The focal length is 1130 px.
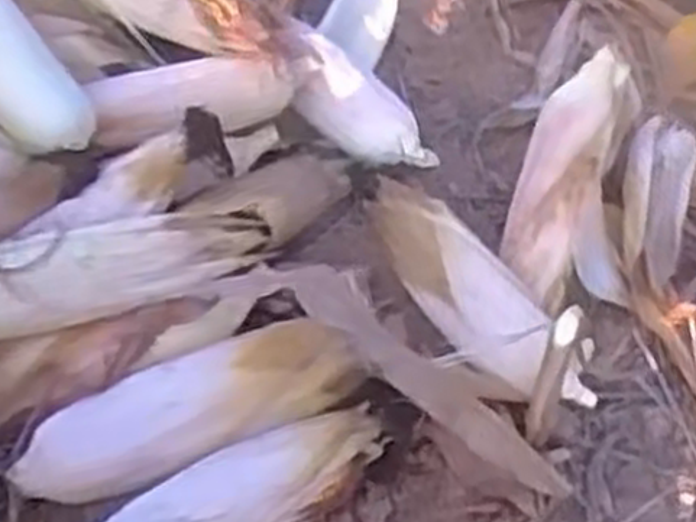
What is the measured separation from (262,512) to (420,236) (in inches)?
10.84

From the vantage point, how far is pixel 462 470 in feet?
2.874

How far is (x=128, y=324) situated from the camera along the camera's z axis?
0.830m

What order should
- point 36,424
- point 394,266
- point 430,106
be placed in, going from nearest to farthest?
point 36,424
point 394,266
point 430,106

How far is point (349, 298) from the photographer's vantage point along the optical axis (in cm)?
83.3

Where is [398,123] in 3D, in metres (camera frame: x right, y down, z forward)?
(0.047, -0.127, 1.037)

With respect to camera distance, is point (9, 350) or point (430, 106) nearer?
point (9, 350)

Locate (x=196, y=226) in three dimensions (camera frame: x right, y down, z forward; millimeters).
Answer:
(-112, -27, 862)

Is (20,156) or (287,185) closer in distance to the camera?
(20,156)

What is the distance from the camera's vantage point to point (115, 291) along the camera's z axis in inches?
32.35

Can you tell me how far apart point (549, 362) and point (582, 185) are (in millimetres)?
181

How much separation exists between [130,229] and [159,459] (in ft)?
0.544

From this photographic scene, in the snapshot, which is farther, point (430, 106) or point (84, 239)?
point (430, 106)

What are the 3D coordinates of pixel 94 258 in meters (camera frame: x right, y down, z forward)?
(-0.179, -0.003, 0.830)

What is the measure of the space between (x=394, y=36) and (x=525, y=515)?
1.730 feet

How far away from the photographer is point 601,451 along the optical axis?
2.975ft

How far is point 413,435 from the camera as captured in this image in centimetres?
87.3

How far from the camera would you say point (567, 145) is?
3.111 ft

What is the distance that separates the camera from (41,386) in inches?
32.44

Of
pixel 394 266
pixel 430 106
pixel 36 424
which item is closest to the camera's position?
pixel 36 424

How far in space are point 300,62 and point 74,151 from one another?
8.60 inches

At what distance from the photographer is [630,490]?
2.919ft

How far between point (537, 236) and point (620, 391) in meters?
0.147
